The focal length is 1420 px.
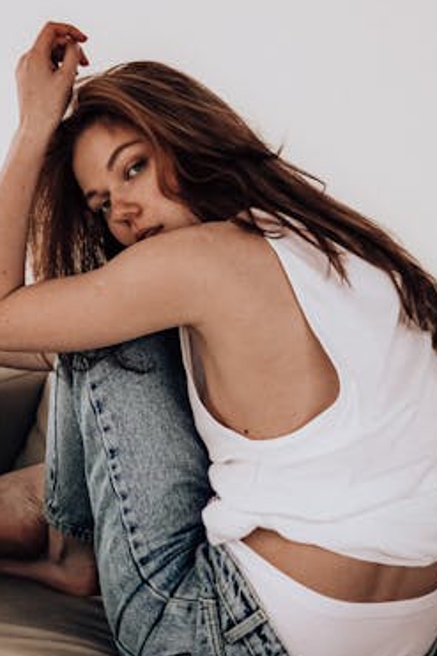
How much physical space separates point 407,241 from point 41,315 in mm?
1153

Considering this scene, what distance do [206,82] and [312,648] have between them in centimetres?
143

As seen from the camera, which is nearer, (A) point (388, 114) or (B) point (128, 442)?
(B) point (128, 442)

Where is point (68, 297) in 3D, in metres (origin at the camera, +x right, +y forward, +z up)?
(-0.18, 1.66, 0.04)

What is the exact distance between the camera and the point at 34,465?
2.16m

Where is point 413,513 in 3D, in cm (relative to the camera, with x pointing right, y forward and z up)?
(22, 163, -21)

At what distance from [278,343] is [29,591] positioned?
0.63m

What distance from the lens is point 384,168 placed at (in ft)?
8.73

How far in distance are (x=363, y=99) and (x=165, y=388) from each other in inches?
42.8

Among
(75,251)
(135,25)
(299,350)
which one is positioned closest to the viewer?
(299,350)

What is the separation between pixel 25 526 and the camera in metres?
2.04

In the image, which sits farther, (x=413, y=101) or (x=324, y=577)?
(x=413, y=101)

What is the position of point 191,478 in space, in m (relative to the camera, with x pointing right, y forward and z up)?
(-0.03, 1.74, -0.18)

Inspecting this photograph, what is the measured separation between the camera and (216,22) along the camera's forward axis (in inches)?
109

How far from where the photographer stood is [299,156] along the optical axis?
272 cm

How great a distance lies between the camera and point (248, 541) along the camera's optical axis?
1.65 meters

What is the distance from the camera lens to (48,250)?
6.24ft

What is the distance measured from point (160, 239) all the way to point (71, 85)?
32 centimetres

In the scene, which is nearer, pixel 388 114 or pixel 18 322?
pixel 18 322

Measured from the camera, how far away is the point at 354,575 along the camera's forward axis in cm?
162

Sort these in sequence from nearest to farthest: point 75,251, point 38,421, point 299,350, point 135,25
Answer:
point 299,350 → point 75,251 → point 38,421 → point 135,25

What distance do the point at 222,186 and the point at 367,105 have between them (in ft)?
3.37

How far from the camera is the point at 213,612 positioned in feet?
5.44
